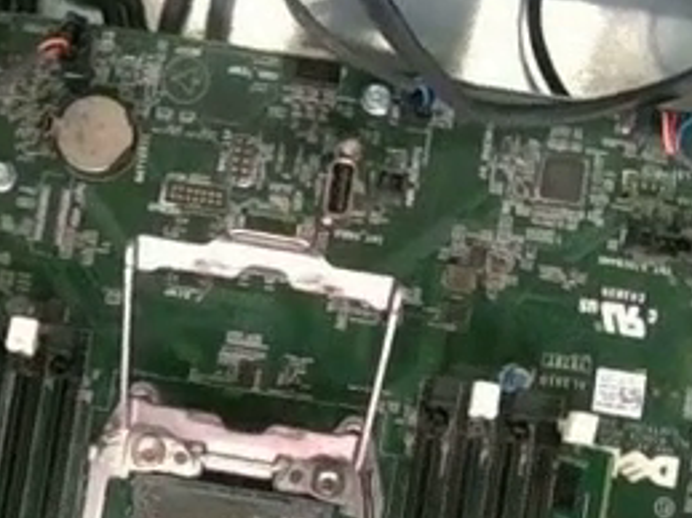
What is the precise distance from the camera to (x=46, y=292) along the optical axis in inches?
10.75

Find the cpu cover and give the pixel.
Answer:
[265, 268]

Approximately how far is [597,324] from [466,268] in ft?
0.123

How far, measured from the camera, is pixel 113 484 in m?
0.267

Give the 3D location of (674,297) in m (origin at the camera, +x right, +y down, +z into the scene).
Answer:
(0.085, 0.010, 0.281)

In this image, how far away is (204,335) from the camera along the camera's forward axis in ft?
0.898

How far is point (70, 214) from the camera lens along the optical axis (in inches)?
10.82

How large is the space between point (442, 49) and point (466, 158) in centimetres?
3.6

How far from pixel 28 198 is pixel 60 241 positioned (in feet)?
0.047

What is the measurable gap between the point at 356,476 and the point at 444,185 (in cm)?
7.9

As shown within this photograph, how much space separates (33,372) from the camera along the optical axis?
10.41 inches

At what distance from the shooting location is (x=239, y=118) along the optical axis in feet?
0.917

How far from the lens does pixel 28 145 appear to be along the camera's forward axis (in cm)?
27.6

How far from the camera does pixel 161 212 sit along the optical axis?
276 millimetres

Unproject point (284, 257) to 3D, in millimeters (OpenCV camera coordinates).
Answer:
(-16, 0, 276)
